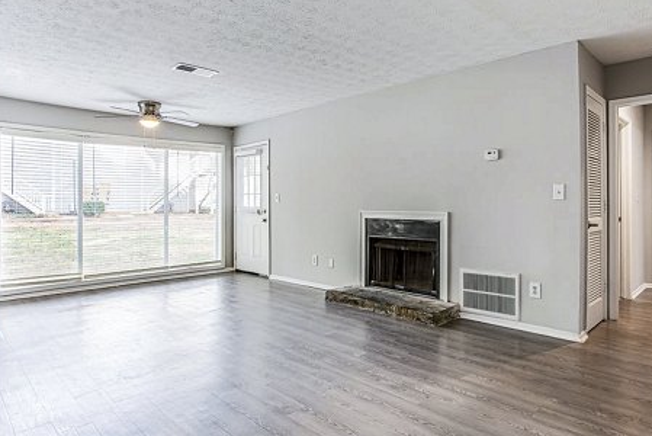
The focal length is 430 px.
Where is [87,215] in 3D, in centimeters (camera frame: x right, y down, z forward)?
(-329, -3, 605)

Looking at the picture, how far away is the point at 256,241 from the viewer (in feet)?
23.2

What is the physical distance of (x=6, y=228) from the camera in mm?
5394

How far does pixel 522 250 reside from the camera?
392cm

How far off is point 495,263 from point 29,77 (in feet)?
16.5

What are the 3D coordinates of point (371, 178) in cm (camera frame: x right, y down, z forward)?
(54, -48, 522)

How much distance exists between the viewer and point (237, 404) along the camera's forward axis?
2.53m

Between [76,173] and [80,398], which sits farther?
[76,173]

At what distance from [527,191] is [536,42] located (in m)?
1.26

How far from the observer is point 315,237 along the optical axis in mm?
5983

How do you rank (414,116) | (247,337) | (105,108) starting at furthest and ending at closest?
1. (105,108)
2. (414,116)
3. (247,337)

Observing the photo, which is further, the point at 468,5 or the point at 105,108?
the point at 105,108

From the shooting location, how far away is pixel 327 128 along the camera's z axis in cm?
571

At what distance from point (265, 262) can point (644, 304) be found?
495 centimetres

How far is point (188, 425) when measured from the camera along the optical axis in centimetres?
230

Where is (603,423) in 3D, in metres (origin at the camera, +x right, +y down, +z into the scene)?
(1.44, 1.06, 2.27)

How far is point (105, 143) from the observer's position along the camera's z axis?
6171 mm

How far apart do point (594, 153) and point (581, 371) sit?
2030mm

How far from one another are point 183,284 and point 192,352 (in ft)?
10.1

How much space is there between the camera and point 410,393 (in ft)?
8.72

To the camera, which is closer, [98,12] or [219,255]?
[98,12]

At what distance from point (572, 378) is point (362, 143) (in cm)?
335

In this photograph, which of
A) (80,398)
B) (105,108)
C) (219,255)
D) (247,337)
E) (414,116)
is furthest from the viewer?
(219,255)
